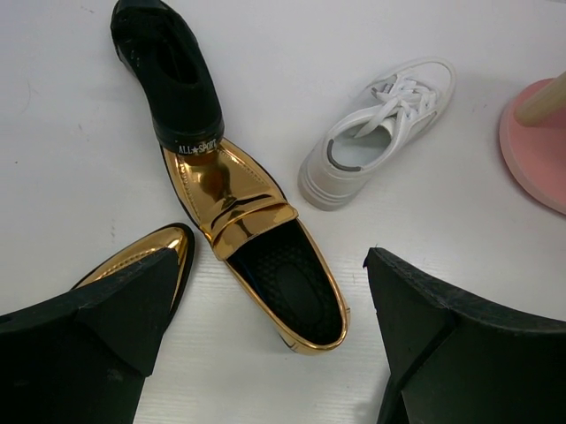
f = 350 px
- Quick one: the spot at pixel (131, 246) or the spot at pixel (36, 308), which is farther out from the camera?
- The spot at pixel (131, 246)
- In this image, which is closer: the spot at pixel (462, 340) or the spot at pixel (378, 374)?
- The spot at pixel (462, 340)
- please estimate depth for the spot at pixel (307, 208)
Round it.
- 0.39 meters
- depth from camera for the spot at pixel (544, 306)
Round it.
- 0.39 meters
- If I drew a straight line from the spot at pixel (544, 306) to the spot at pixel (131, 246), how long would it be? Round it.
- 0.46 meters
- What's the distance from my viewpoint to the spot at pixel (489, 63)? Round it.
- 0.46 meters
